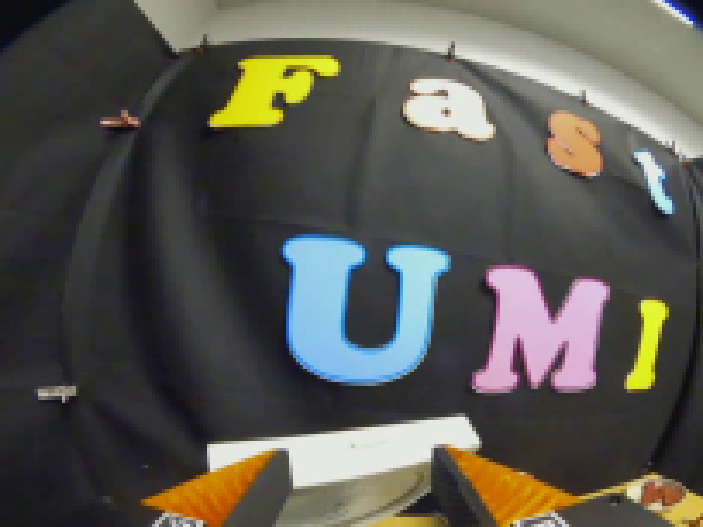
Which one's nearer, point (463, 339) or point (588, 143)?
point (463, 339)
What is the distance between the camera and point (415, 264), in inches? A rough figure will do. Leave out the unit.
25
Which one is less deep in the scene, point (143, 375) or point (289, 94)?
point (143, 375)
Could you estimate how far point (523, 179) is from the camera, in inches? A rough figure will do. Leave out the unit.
28
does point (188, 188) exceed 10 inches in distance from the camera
Yes.
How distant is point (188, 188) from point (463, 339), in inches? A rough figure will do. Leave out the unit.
27
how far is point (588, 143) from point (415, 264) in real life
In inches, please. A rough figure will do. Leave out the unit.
30
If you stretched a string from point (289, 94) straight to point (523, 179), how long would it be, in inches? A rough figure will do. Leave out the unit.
24
